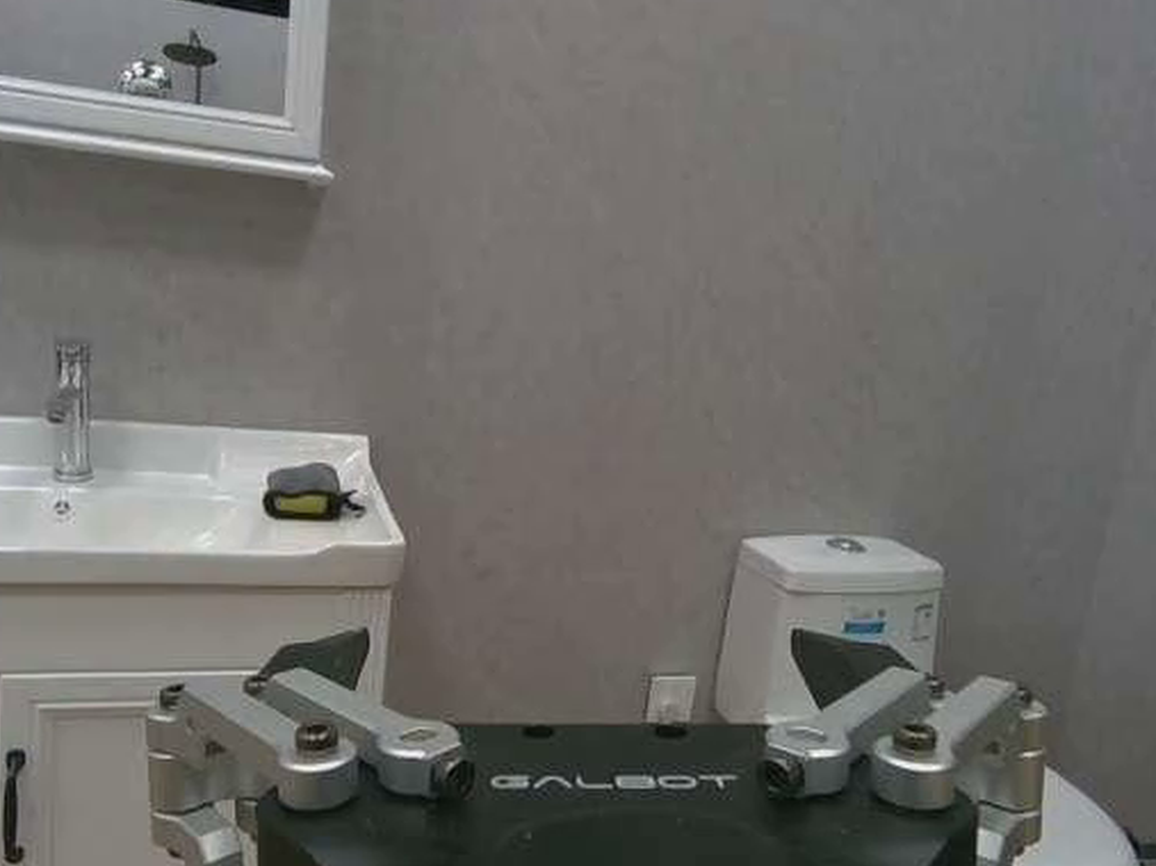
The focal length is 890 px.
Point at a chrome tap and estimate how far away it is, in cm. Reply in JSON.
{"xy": [64, 411], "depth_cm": 110.6}
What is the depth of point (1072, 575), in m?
1.85
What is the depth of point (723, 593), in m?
1.63
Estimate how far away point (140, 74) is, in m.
1.13
